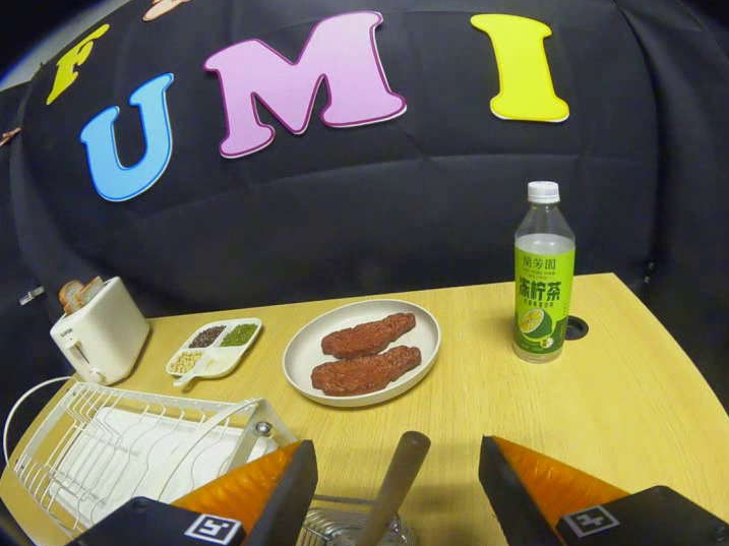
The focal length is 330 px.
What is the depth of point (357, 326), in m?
0.426
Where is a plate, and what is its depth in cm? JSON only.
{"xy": [300, 356], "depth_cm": 41.3}
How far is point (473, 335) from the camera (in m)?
0.407
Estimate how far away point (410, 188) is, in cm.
54.4
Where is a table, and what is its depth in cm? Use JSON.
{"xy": [633, 413], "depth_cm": 23.4}
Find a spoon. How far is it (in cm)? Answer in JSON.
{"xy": [374, 528], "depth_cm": 12.7}
